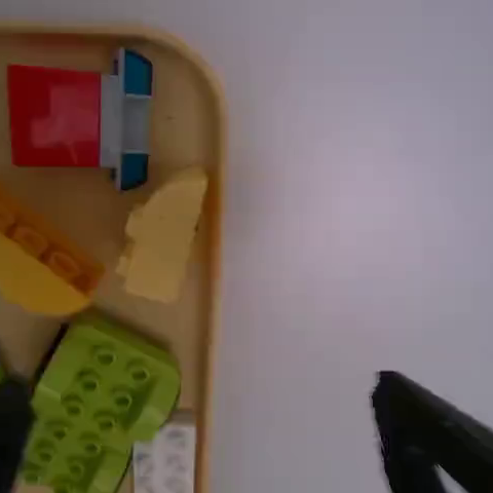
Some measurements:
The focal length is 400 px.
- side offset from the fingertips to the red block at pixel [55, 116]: 4.7 cm to the left
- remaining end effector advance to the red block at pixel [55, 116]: 6.4 cm
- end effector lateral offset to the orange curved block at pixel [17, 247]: 6.4 cm to the left
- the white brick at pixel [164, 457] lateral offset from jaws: 1.9 cm to the left
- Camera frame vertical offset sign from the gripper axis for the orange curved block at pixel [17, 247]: up
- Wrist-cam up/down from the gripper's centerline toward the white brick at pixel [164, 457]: down
